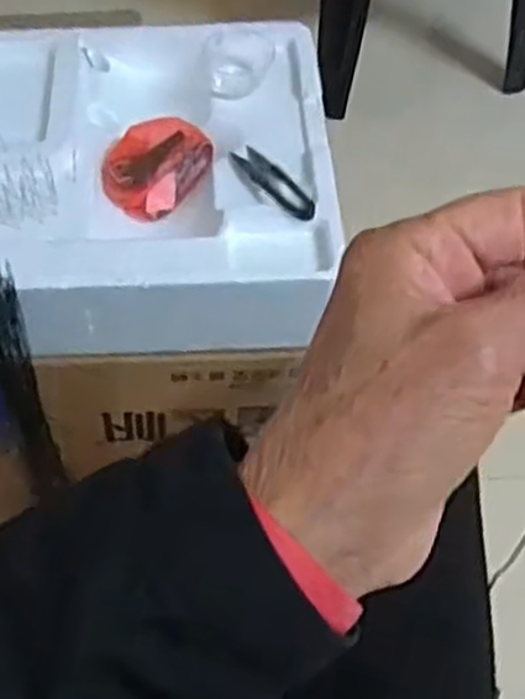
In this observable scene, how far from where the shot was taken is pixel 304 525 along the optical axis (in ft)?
0.710

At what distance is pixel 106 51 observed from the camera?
766 millimetres

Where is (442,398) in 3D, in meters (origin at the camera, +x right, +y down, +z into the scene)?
(0.042, 0.011, 0.212)

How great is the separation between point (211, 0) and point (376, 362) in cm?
187.0

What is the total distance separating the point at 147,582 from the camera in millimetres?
222

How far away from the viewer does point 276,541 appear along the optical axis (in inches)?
8.47

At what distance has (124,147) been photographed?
27.09 inches

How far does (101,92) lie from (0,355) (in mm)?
243

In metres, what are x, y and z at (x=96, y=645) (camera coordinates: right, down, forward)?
(-0.040, 0.071, 0.217)

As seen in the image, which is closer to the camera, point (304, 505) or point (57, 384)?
point (304, 505)

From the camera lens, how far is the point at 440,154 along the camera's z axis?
1.616 metres

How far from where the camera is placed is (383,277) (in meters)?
0.233

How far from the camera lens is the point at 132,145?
68.8cm

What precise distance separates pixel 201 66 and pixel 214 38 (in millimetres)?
31

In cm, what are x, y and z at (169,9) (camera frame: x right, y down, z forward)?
(-20.8, -76.4, 195.1)

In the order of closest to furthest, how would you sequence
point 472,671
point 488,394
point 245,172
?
point 488,394 < point 472,671 < point 245,172

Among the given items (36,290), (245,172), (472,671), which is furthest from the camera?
(245,172)

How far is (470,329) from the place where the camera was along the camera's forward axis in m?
0.215

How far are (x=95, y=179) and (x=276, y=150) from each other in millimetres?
144

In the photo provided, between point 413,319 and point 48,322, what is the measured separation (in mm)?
454

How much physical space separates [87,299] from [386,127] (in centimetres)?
103.6

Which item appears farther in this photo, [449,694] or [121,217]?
[121,217]

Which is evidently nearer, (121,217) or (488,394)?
(488,394)
